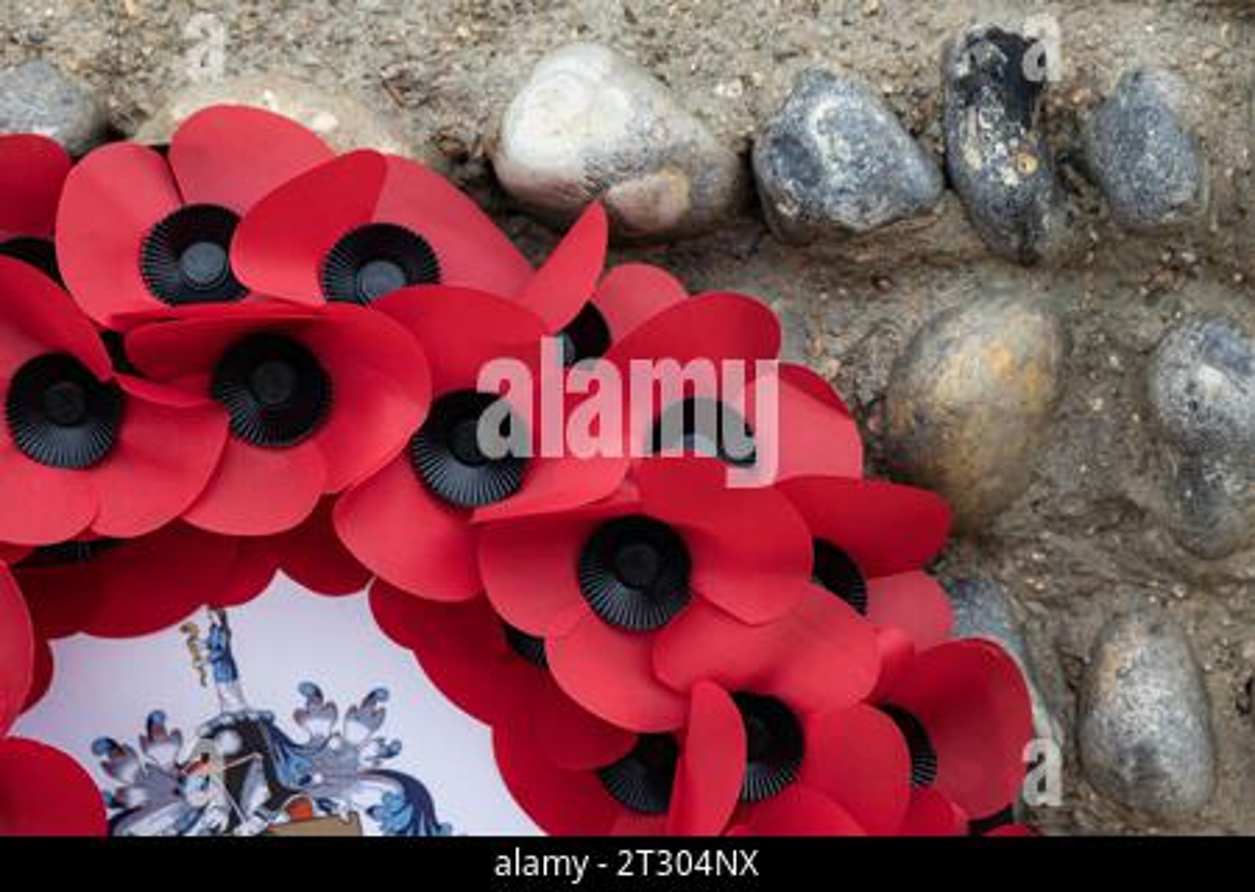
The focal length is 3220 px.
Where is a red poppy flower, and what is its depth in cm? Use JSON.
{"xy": [642, 578], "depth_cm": 80.5}
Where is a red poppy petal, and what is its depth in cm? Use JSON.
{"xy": [773, 653], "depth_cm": 80.3}
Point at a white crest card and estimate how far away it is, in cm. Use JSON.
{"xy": [271, 726], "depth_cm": 83.3}
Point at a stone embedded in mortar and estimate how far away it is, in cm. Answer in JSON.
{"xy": [291, 104], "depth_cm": 83.4}
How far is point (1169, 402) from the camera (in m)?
0.838
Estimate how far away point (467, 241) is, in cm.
82.4
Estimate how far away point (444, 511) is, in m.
0.805
